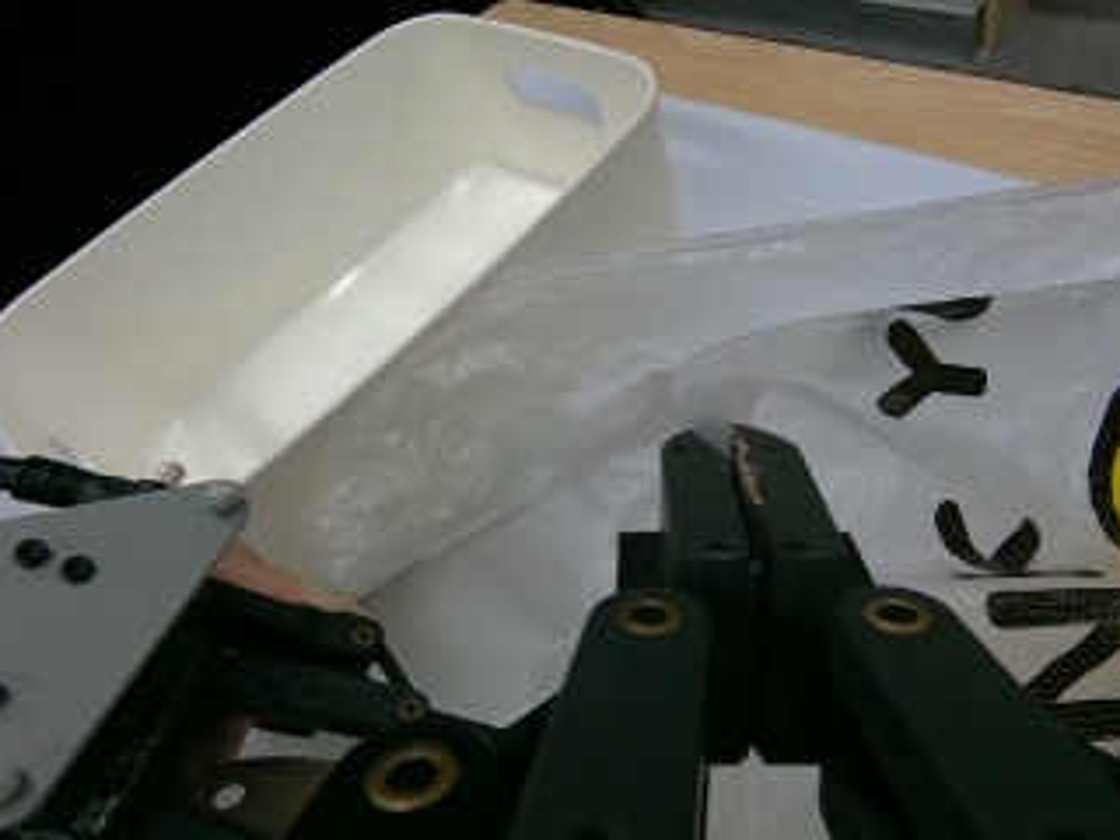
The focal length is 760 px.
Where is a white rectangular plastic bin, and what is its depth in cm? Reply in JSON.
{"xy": [456, 162], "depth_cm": 45.5}
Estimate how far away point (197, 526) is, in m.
0.135
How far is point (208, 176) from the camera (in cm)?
37.0
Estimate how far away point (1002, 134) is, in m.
0.397
